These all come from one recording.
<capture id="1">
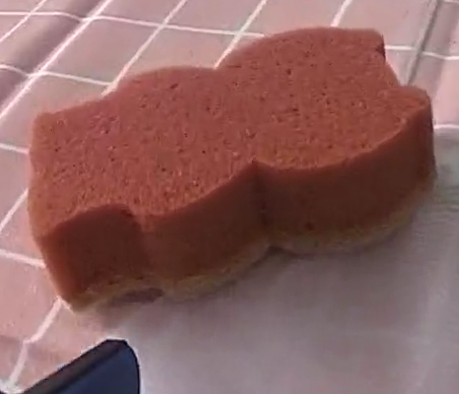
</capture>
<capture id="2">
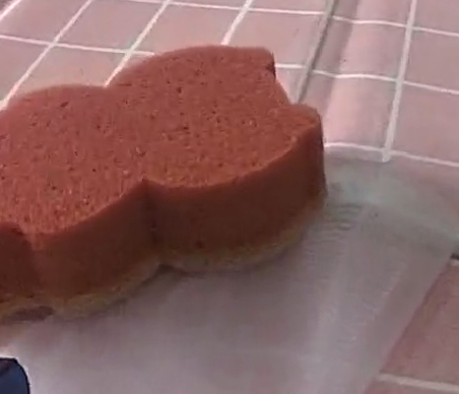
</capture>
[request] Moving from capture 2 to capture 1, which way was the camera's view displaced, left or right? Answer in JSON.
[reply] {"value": "left"}
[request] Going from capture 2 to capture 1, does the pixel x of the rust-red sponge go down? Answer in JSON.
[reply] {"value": "no"}
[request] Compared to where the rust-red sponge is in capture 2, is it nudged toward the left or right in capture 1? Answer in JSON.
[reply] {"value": "right"}
